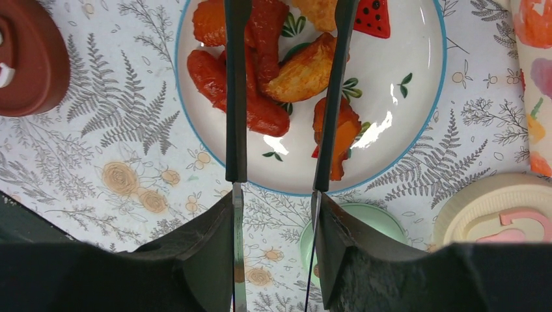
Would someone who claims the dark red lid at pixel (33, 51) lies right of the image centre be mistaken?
yes

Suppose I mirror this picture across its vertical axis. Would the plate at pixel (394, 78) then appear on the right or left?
left

